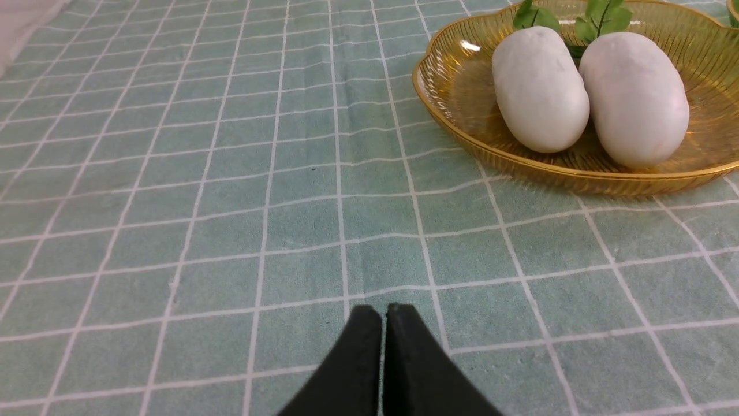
<question>Please report the distance between the lens and pixel [38, 322]. Measure in m. Leave out the unit.</question>
<answer>0.280</answer>
<question>What's the depth of pixel [415, 26] in this frame in m? Leave out the unit.</question>
<answer>0.523</answer>
<question>Distance of pixel [664, 140] from the lens in m? Leave out the unit.</question>
<answer>0.296</answer>
<question>Estimate the distance that separates pixel [415, 26] and pixel [533, 145]. Measure in m. Leave out the unit.</question>
<answer>0.246</answer>
<question>Let me know the depth of pixel [533, 145]. Measure in m. Leave out the unit.</question>
<answer>0.333</answer>
<question>does pixel [134, 226] sit closer to the lens than pixel [563, 260] does
Return a boolean.</question>
<answer>false</answer>
<question>Can you measure pixel [351, 218] to pixel [134, 226] in m? Leave out the unit.</question>
<answer>0.139</answer>
<question>What's the straight distance from pixel [563, 260] over to pixel [38, 322] in m? Leave out the unit.</question>
<answer>0.283</answer>
